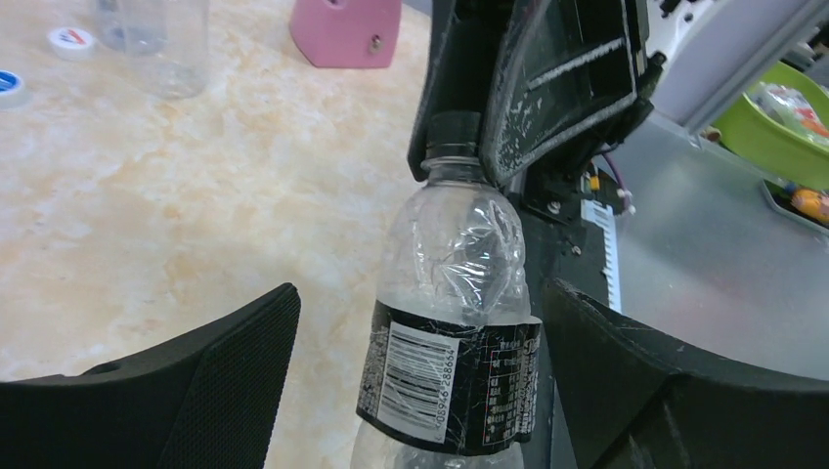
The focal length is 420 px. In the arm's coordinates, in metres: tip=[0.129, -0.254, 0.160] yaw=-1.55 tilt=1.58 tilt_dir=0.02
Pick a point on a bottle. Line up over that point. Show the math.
Bottle: at (450, 368)
Spot straight below the gripper: (421, 289)
Gap right in the image ≈ 0.006 m
Gap up in the image ≈ -0.031 m
Image right, in the arm's axes = (cos(yaw), sin(yaw)) = (cos(-1.55), sin(-1.55)) = (0.021, -1.000)
Image up, in the arm's axes = (-sin(yaw), cos(yaw)) = (1.000, 0.021)
Move = gap right × image right + gap up × image up = 0.006 × (0.021, -1.000) + (-0.031) × (1.000, 0.021) = (-0.031, -0.007) m
New position = tip + move = (0.129, -0.254) + (-0.031, -0.007) = (0.098, -0.261) m
Length of the move = √((-0.031)² + (-0.007)²) = 0.032 m
Already lined up (within 0.02 m)? 0.032 ≥ 0.02, so no
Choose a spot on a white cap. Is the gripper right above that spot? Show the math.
White cap: at (70, 39)
Spot straight below the gripper: (421, 289)
Gap right in the image ≈ -0.270 m
Gap up in the image ≈ 0.272 m
Image right, in the arm's axes = (cos(yaw), sin(yaw)) = (cos(-1.55), sin(-1.55)) = (0.021, -1.000)
Image up, in the arm's axes = (-sin(yaw), cos(yaw)) = (1.000, 0.021)
Move = gap right × image right + gap up × image up = -0.270 × (0.021, -1.000) + 0.272 × (1.000, 0.021) = (0.266, 0.276) m
New position = tip + move = (0.129, -0.254) + (0.266, 0.276) = (0.395, 0.022) m
Length of the move = √(0.266² + 0.276²) = 0.383 m
Lined up (within 0.02 m)? 0.383 ≥ 0.02, so no
